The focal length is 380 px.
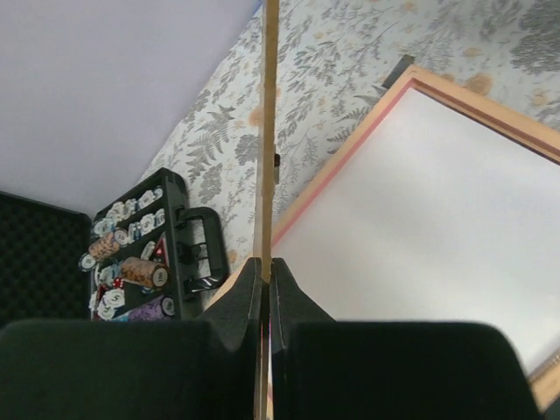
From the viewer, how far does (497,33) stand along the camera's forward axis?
45.2 centimetres

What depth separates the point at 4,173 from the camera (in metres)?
0.607

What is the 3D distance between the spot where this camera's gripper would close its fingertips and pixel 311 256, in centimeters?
35.5

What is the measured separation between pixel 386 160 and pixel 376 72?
0.459ft

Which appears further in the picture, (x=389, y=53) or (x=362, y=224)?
(x=389, y=53)

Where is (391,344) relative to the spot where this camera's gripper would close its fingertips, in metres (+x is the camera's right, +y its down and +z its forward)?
(0.014, -0.009, -0.116)

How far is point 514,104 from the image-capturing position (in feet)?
1.368

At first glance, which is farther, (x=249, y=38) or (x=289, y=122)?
(x=249, y=38)

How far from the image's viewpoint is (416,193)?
17.59 inches

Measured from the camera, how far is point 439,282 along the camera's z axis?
0.403m

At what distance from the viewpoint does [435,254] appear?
1.361 feet

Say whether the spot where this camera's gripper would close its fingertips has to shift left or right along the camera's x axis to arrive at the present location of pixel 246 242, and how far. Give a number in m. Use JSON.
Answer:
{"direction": "left", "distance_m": 0.047}

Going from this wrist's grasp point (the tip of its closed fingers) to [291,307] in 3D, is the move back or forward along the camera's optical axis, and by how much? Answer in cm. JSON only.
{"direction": "back", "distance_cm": 5.8}

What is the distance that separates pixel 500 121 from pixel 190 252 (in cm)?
44.6

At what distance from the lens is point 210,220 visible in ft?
1.941

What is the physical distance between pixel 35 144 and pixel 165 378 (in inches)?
28.26

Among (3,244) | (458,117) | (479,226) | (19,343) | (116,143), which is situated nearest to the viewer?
(19,343)

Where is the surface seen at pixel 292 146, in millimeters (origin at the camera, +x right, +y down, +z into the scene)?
(19, -96, 573)

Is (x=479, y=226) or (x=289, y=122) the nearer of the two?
(x=479, y=226)

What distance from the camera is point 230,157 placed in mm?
640

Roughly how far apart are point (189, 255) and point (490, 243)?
15.99 inches

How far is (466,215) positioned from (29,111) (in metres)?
0.644

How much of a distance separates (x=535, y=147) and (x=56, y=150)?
27.46 inches

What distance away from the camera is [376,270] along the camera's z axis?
445 millimetres

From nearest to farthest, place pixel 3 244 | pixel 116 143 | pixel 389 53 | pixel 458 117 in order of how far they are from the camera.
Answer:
pixel 458 117 < pixel 389 53 < pixel 3 244 < pixel 116 143

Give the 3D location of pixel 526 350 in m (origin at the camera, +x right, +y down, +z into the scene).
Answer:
(0.227, 0.129, 0.344)

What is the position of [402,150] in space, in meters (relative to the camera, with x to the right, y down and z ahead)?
(0.152, -0.074, 0.472)
